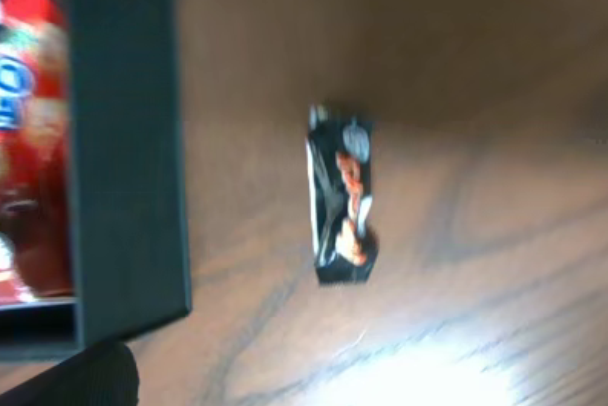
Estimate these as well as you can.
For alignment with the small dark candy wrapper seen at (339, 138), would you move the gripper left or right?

Left.

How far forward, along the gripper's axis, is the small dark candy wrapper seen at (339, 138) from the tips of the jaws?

About 0.153 meters.

